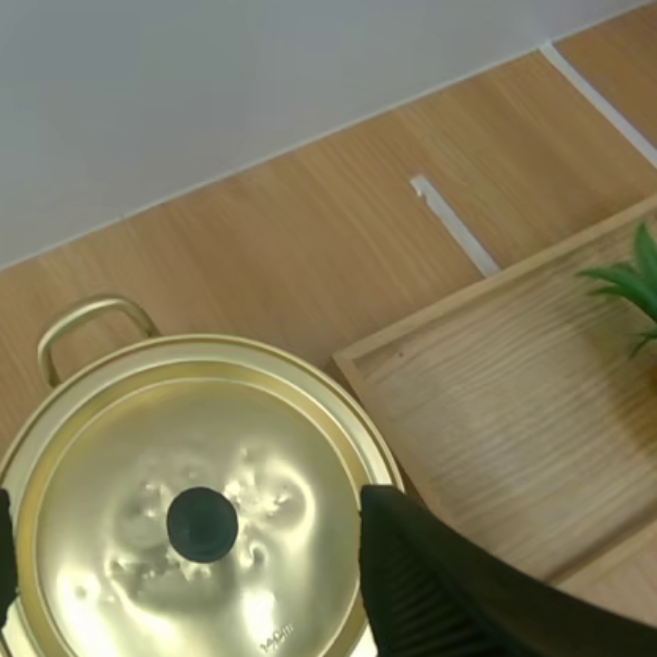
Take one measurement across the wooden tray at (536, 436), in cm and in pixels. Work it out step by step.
True span: about 16.0 cm
Edge pixels: (511, 269), (646, 540)
Span in the image = sqrt((646 - 511)^2 + (540 - 269)^2) = 303 px
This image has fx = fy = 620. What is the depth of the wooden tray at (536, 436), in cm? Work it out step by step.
Distance from the camera = focal length * true span / span in the image = 620 * 16.0 / 303 = 32.7 cm
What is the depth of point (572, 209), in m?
0.409
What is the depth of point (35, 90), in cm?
27.1
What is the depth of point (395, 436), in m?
0.326
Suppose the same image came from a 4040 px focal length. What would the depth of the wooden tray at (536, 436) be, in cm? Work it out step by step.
Distance from the camera = focal length * true span / span in the image = 4040 * 16.0 / 303 = 213.3 cm
